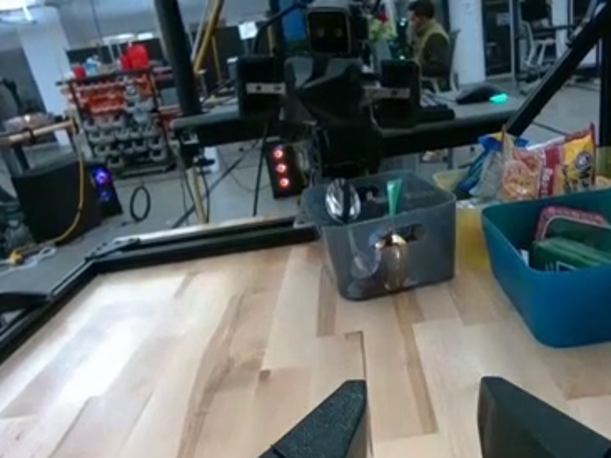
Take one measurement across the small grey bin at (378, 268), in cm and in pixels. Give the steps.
True size ≈ 12.8 cm
Edge pixels: (325, 245), (455, 220)
Apparent size = √((455 - 325)² + (245 - 220)²) = 132 px
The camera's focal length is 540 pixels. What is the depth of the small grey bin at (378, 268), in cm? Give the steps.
Depth = focal length · true size / apparent size = 540 · 12.8 / 132 = 52.4 cm
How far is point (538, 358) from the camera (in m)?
0.409
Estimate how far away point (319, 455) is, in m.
0.073
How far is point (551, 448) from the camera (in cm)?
7.4
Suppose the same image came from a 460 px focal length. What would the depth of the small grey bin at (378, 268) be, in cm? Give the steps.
Depth = focal length · true size / apparent size = 460 · 12.8 / 132 = 44.6 cm
